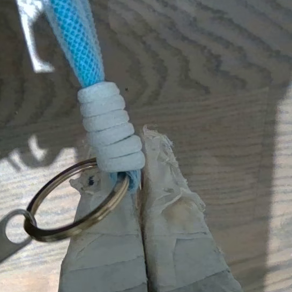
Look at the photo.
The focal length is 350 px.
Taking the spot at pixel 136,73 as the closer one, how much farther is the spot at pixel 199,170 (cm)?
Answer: Close to 5.0 cm.
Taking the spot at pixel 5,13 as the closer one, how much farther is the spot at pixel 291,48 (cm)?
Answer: Close to 6.7 cm.
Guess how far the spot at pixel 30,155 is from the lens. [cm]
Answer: I'd estimate 24.2 cm.
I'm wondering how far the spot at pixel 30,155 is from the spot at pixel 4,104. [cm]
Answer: About 4.2 cm apart.
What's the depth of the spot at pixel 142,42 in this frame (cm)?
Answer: The depth is 23.3 cm.
